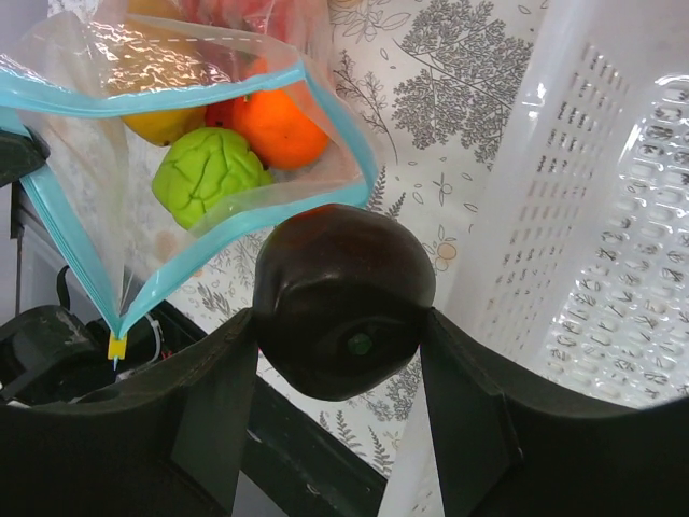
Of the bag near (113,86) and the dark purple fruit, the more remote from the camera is the bag.
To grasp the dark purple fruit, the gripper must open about 5.4 cm.
